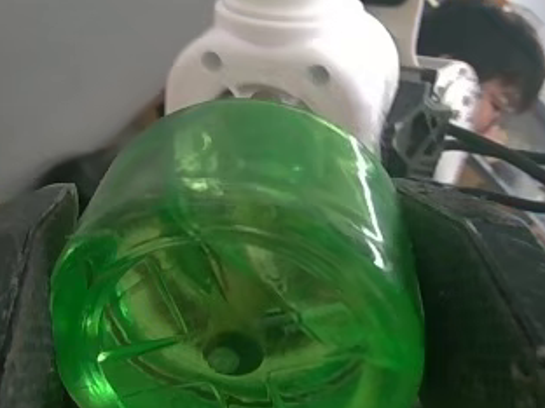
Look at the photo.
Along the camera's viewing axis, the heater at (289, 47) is 5.9 inches out.
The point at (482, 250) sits 3.0 inches from the camera.
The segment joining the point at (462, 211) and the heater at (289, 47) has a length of 3.0 inches.
